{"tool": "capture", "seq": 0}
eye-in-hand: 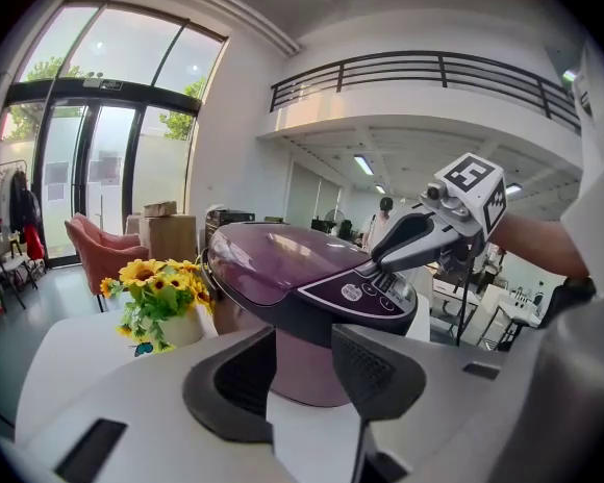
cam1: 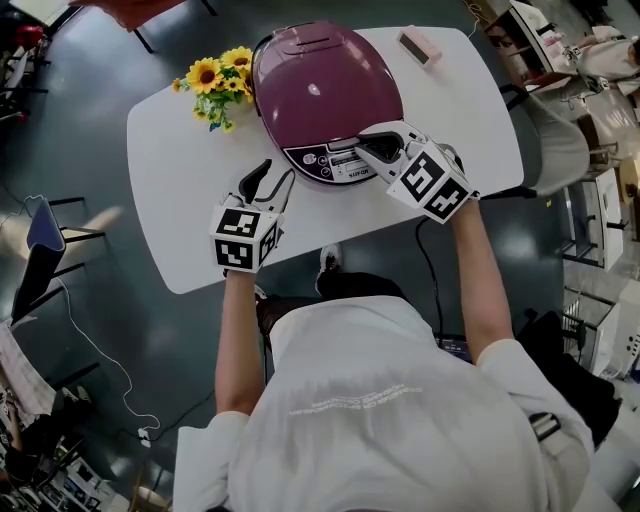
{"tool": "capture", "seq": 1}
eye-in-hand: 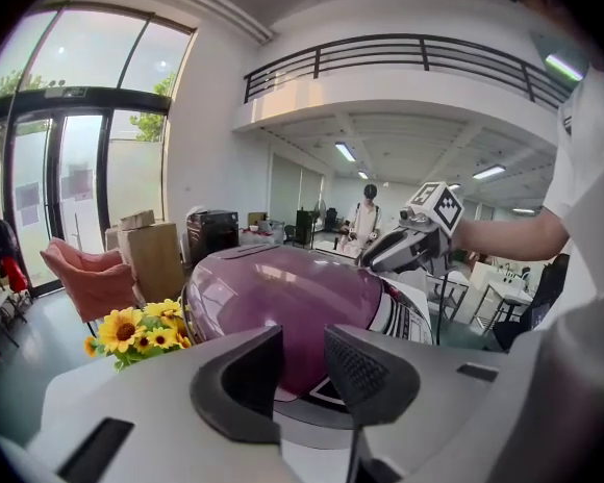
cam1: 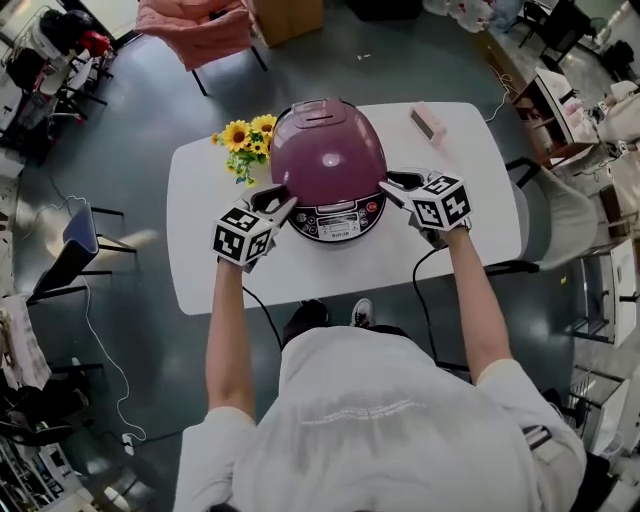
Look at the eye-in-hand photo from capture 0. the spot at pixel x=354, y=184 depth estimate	5.4 metres
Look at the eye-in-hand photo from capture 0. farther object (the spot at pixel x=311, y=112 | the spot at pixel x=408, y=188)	the spot at pixel x=408, y=188
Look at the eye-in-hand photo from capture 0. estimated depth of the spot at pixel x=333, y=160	4.4 metres
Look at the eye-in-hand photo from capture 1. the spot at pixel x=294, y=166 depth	4.6 metres
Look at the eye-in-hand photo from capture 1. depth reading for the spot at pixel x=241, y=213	3.3 metres
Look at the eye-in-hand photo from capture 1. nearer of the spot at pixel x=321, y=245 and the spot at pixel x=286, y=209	the spot at pixel x=321, y=245
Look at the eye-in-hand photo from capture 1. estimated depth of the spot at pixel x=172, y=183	2.0 metres
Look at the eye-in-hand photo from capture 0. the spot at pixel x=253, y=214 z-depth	2.3 metres
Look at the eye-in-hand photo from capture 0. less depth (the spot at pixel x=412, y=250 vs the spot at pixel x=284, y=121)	the spot at pixel x=412, y=250
